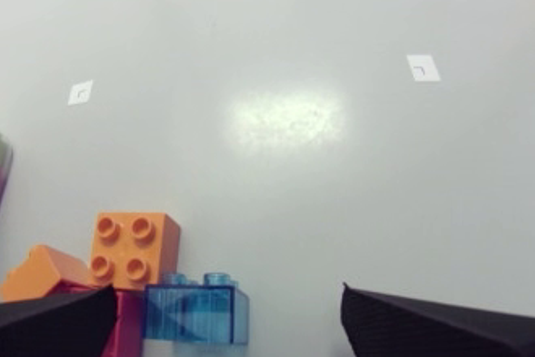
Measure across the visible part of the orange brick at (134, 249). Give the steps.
Actual span ~ 3.0 cm
Opposite edges: (134, 213), (134, 289)
Span in pixels = 289 - 213 = 76 px
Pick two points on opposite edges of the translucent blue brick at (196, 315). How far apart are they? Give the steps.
Actual span ~ 1.9 cm
Opposite edges: (196, 284), (196, 341)
Span in pixels = 341 - 284 = 57 px
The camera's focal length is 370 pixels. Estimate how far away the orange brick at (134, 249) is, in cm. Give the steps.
Depth = focal length * actual span / span in pixels = 370 * 3.0 / 76 = 14.6 cm
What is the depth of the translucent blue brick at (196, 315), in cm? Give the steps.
Depth = focal length * actual span / span in pixels = 370 * 1.9 / 57 = 12.3 cm
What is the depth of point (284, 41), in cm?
18.6
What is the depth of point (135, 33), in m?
0.214
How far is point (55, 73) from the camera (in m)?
0.218
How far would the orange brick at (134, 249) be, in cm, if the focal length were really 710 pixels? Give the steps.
Depth = focal length * actual span / span in pixels = 710 * 3.0 / 76 = 28.0 cm
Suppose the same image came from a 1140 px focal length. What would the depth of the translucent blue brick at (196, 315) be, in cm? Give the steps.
Depth = focal length * actual span / span in pixels = 1140 * 1.9 / 57 = 38.0 cm
